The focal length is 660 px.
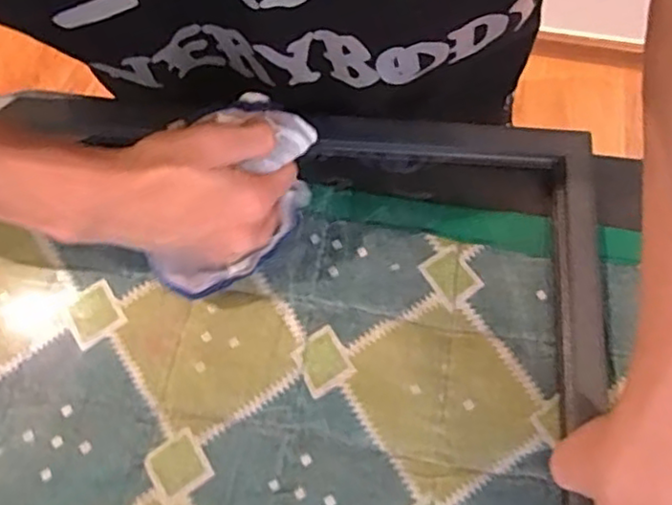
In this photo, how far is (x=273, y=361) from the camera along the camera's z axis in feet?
1.461

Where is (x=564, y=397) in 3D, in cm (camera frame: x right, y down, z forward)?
(14.4, 8.8, 42.3)

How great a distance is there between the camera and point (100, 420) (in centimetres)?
44.6

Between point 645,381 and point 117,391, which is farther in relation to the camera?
point 117,391

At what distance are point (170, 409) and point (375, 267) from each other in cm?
15.4

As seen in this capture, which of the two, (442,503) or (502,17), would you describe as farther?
(442,503)

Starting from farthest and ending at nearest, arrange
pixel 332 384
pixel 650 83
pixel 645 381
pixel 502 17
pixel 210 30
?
pixel 332 384 → pixel 210 30 → pixel 502 17 → pixel 645 381 → pixel 650 83

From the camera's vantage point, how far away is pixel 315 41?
381 millimetres

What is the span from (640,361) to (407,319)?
16.8 cm

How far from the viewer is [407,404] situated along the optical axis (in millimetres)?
431

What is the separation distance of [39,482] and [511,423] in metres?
0.286

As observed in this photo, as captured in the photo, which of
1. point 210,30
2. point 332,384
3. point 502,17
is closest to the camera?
point 502,17

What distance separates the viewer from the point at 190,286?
42.6 cm

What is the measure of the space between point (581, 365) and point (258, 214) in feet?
0.733

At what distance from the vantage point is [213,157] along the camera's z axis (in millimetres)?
353

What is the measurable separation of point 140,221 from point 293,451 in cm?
17.3

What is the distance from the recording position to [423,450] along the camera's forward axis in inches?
16.83

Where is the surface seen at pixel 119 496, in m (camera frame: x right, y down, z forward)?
(-0.125, 0.139, 0.437)

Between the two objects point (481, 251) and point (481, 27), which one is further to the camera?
point (481, 251)

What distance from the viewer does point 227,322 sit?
1.478ft

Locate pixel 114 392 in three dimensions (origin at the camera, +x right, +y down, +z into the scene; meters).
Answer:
(-0.136, 0.082, 0.448)

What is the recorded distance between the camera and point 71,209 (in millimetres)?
353

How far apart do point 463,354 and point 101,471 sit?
0.754 ft
